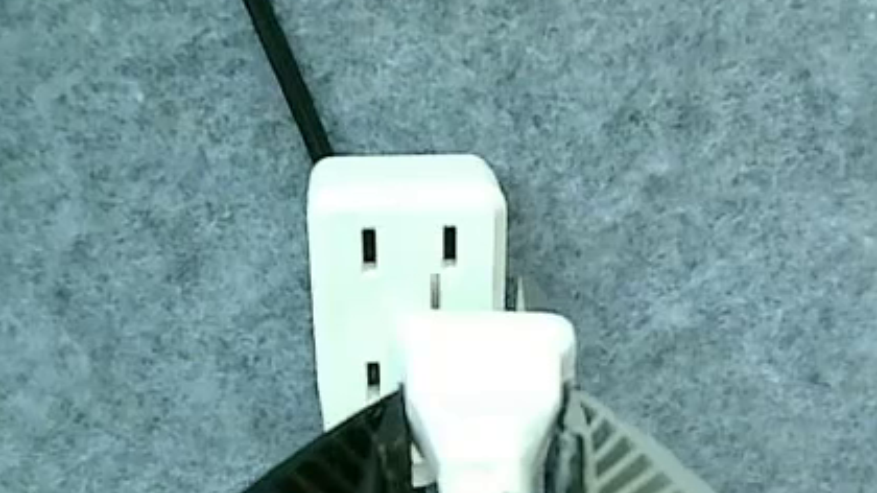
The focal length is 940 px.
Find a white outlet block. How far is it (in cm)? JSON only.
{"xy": [401, 249], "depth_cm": 14.3}
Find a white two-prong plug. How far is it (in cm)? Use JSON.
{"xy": [487, 414], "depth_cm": 12.3}
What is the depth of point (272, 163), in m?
0.161
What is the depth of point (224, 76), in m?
0.157
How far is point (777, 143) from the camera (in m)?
0.155
